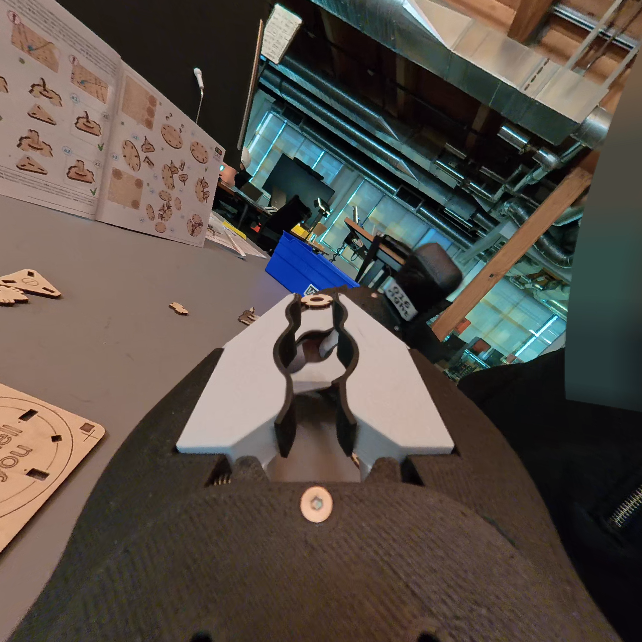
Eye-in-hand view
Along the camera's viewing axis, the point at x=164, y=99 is 0.33 meters out.
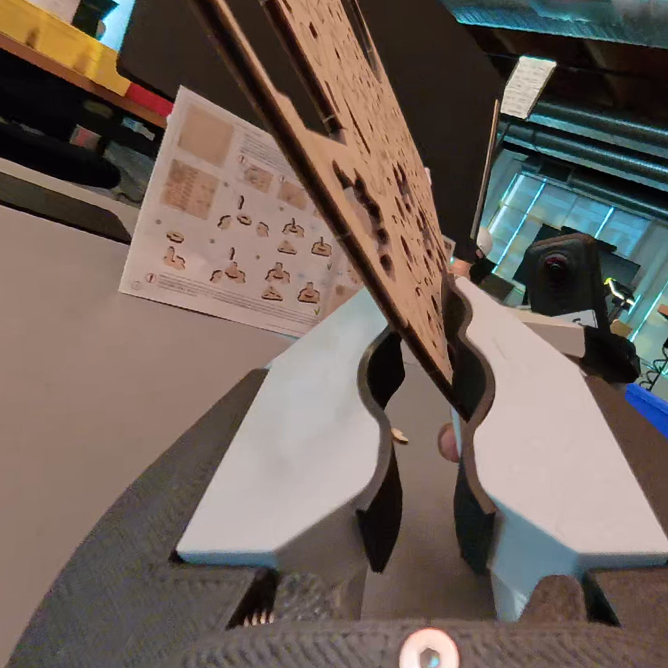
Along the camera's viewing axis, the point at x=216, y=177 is 0.44 meters out.
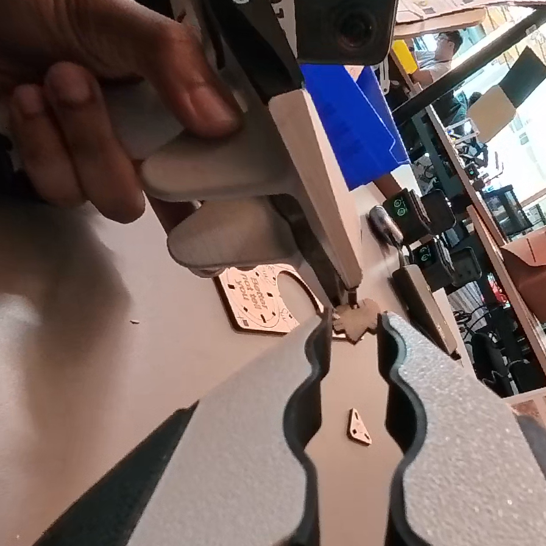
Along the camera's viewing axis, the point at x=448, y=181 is 2.67 meters out.
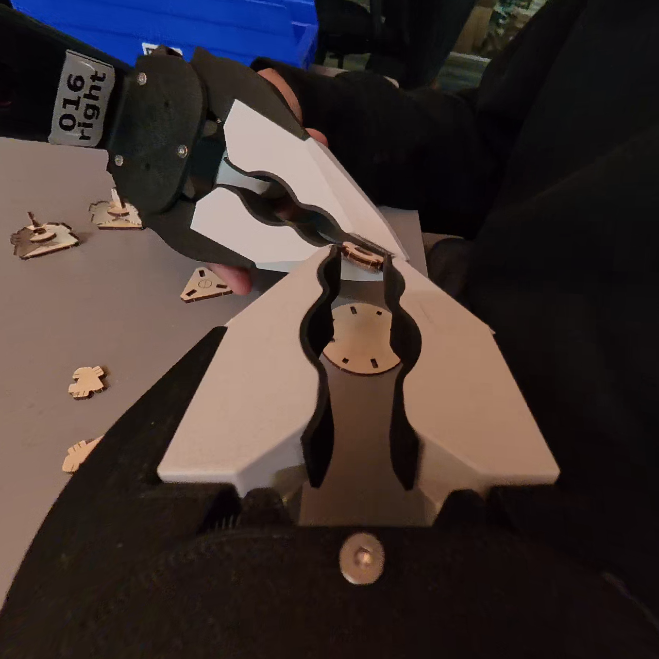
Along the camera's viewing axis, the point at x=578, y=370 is 0.18 meters out.
